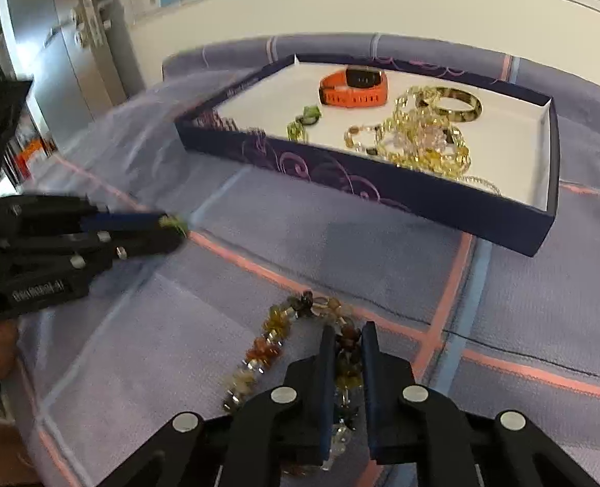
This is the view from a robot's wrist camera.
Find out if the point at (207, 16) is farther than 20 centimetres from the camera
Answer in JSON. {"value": true}
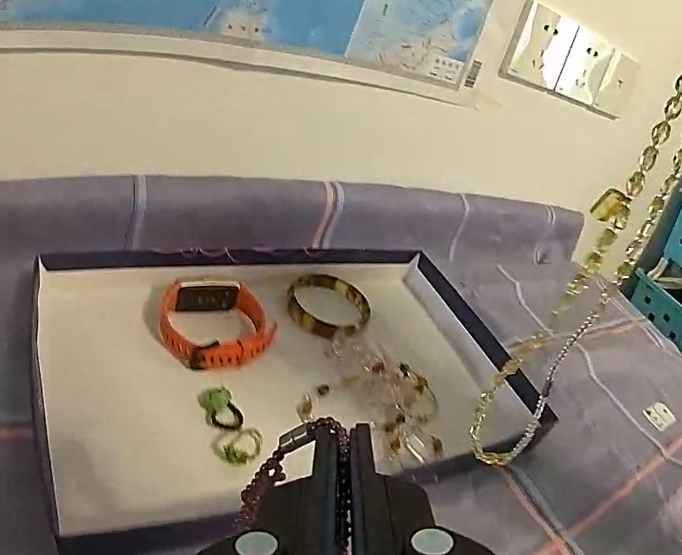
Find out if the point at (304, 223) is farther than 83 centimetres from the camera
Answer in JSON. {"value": false}
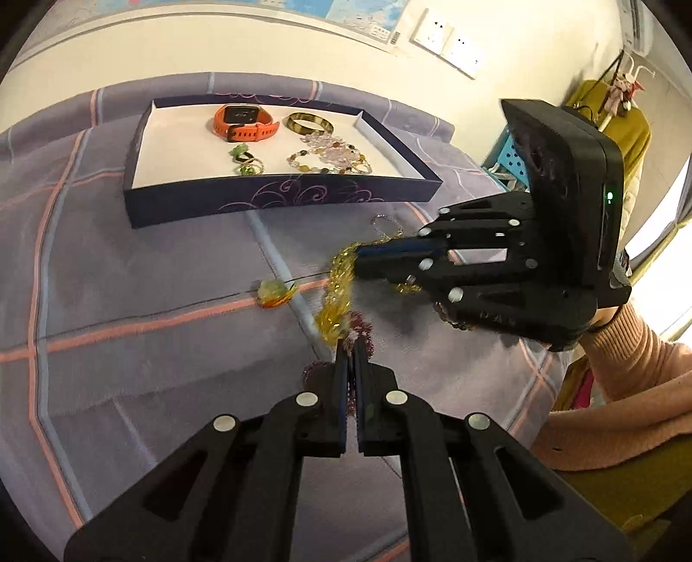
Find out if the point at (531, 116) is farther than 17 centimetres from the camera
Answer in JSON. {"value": false}
